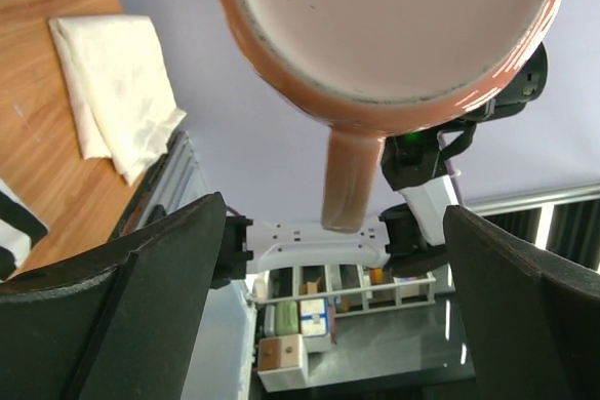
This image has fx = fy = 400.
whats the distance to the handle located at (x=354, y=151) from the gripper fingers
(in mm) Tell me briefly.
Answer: 50 mm in a straight line.
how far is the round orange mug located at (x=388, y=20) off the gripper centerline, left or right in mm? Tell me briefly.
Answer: 13 mm right, roughly.
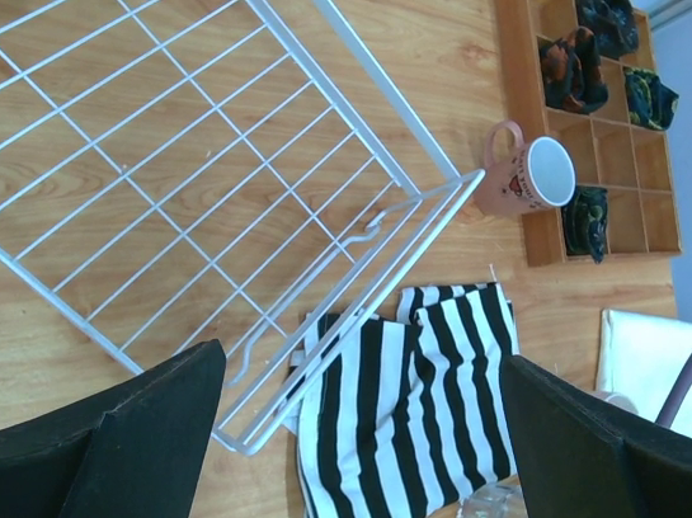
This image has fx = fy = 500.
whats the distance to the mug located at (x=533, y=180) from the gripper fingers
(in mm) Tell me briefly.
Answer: 404 mm in a straight line.
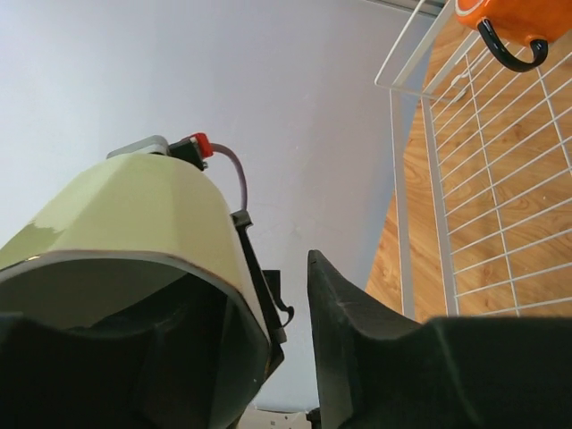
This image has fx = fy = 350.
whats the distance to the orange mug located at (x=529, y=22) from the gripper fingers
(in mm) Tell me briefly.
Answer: 340 mm in a straight line.
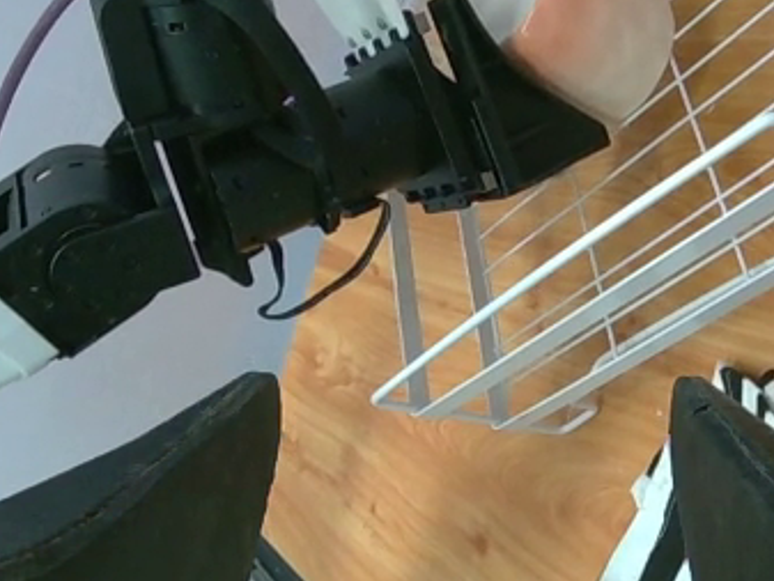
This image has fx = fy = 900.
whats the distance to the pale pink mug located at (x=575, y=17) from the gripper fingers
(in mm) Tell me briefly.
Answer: 329 mm in a straight line.
